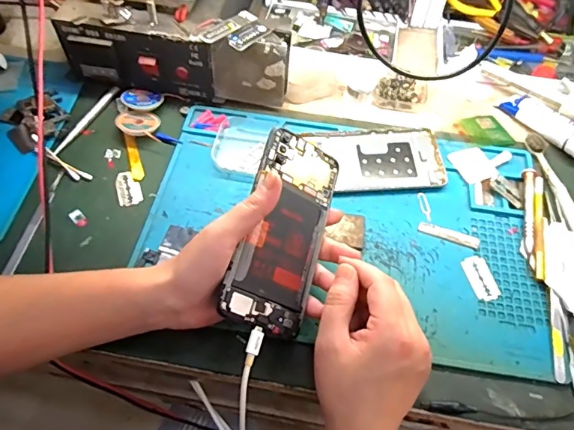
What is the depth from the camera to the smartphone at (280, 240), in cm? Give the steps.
Edges: (309, 142), (253, 325)
True size parallel to the image plane ≈ 15.1 cm
Size in pixels = √((309 − 253)² + (325 − 142)²) = 191 px
Focal length ≈ 450 px
Distance = focal length × true size ÷ size in pixels = 450 × 15.1 ÷ 191 = 35.6 cm
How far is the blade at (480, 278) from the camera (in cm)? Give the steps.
Edges: (469, 256), (491, 301)
True size parallel to the image plane ≈ 4.5 cm
Size in pixels = √((491 − 469)² + (301 − 256)²) = 50 px
Distance = focal length × true size ÷ size in pixels = 450 × 4.5 ÷ 50 = 40.5 cm
